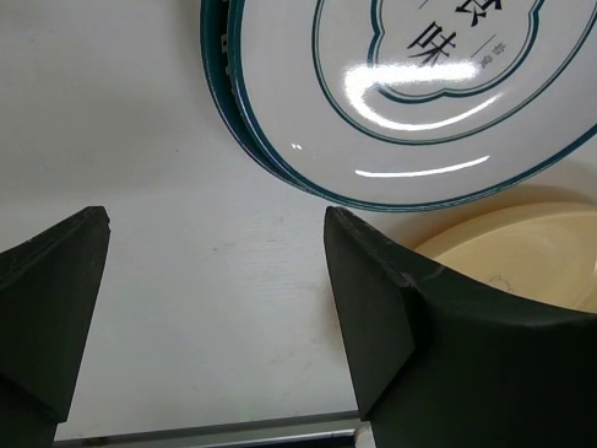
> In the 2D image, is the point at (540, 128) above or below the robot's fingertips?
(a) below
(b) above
b
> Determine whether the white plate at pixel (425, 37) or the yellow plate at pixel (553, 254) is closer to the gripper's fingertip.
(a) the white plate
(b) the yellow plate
a
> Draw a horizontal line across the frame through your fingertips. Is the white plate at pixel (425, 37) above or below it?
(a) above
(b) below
a
